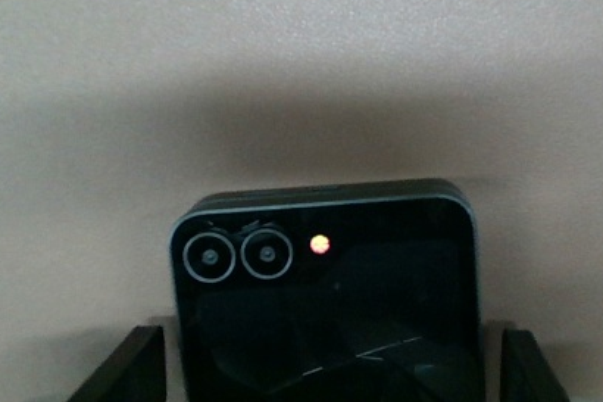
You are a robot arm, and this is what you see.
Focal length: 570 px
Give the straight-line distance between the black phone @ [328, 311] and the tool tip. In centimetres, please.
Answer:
3.9cm
